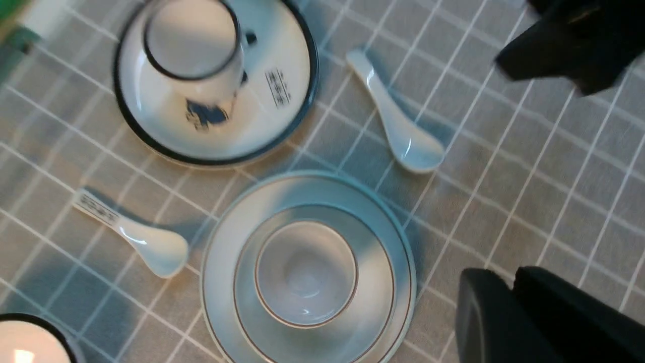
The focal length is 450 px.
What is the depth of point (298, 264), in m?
0.371
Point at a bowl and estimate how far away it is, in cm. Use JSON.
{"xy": [305, 263], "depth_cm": 37.3}
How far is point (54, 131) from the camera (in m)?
0.436
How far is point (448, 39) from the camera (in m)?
0.463
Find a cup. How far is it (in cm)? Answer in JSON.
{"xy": [193, 51], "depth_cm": 37.3}
